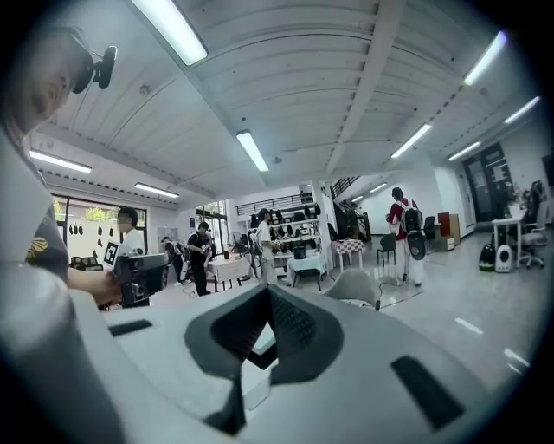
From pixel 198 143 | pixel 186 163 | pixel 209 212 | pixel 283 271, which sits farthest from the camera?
pixel 209 212

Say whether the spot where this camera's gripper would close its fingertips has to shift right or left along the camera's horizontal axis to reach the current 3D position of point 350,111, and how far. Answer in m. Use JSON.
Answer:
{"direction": "right", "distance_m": 1.133}

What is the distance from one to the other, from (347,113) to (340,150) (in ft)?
2.849

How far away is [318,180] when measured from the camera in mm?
3584

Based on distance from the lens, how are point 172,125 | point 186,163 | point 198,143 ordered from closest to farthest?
point 172,125
point 198,143
point 186,163

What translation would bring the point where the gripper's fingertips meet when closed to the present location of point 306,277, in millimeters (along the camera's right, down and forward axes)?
(738, 1272, 2750)

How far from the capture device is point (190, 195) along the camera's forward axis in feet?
12.872

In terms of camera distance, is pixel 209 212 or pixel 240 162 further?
pixel 209 212

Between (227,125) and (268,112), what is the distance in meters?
0.600

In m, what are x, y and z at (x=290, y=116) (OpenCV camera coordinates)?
(0.222, -1.537, 1.631)

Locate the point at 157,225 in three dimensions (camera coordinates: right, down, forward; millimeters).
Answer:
(-3956, 171, 3548)

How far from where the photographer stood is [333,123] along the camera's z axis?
1789 millimetres

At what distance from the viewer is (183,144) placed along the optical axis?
1.729 m

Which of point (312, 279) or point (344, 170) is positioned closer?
point (312, 279)

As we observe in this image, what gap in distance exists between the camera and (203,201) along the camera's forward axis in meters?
4.129

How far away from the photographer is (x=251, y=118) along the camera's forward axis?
1580 millimetres

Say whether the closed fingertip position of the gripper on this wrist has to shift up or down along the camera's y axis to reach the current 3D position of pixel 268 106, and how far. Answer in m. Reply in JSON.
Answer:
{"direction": "up", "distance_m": 1.571}

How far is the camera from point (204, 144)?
1.889m

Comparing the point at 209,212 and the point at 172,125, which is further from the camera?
the point at 209,212

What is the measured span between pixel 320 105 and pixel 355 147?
157.6cm

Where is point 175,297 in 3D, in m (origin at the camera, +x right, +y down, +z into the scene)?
(-2.292, 1.745, 2.318)

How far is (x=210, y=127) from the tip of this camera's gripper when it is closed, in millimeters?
2236

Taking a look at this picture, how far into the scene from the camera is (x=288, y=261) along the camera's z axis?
2555mm

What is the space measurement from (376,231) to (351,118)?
183.76 inches

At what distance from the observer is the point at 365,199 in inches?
193.40

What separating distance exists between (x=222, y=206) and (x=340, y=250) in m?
4.332

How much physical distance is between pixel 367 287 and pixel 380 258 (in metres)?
3.075
